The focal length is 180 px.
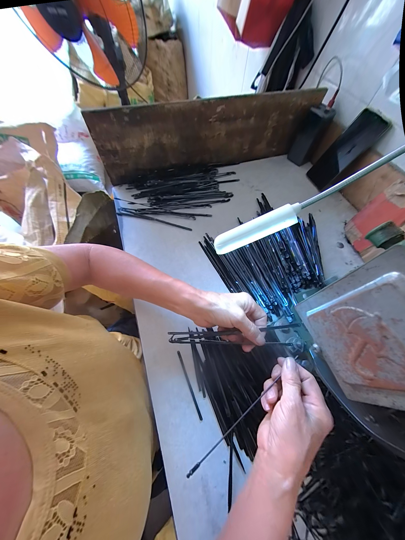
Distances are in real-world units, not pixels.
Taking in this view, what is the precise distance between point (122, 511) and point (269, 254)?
385mm

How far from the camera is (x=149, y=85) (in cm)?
116.9

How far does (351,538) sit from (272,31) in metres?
1.013

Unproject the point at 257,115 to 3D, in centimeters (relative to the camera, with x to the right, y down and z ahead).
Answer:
(13.6, -38.4, 45.7)

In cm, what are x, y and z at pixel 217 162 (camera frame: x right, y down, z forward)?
(4.3, -30.6, 52.5)

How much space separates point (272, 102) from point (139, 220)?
428mm

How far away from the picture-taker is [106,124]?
38.3cm

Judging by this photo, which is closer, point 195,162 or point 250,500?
point 250,500

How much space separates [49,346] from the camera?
17.9 centimetres

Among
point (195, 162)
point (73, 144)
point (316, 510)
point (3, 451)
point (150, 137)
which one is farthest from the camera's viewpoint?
point (73, 144)

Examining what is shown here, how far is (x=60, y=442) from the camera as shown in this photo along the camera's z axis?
0.147 metres

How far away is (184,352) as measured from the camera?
307 mm

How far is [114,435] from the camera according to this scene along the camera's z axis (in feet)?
0.612

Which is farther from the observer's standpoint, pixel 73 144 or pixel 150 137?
pixel 73 144

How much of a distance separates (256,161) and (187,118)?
0.247 metres

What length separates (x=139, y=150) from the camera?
17.40 inches

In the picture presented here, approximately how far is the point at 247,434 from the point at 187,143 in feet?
1.925

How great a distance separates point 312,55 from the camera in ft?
1.576

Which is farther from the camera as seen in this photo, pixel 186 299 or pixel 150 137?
pixel 150 137

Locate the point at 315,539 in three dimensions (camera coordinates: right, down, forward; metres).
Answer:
(0.133, 0.317, 0.217)

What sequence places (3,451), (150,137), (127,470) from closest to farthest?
(3,451) < (127,470) < (150,137)

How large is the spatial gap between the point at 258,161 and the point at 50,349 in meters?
0.642

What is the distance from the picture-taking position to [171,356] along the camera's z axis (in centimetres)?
30.5
